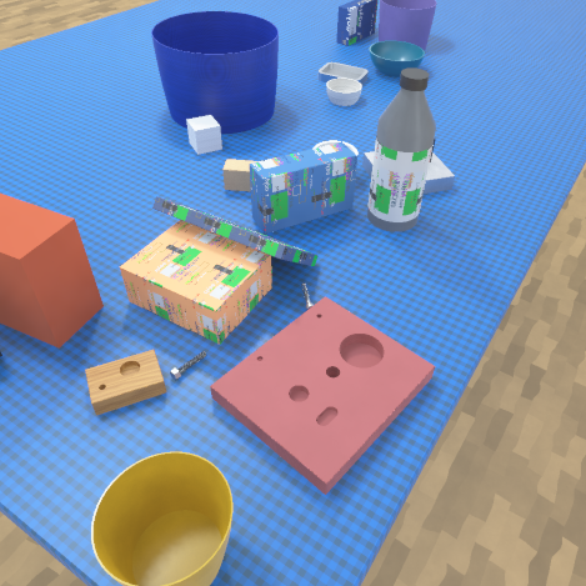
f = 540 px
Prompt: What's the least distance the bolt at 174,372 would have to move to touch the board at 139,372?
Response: 0.7cm.

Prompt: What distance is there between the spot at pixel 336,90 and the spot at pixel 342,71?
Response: 9.0cm.

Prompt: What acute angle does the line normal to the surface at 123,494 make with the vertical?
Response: 81°.

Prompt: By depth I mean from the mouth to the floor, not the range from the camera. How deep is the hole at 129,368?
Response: 0.6cm.

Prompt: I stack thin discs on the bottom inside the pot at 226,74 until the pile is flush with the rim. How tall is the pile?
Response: 12.1cm.

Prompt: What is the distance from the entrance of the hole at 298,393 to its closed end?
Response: 0.8cm.

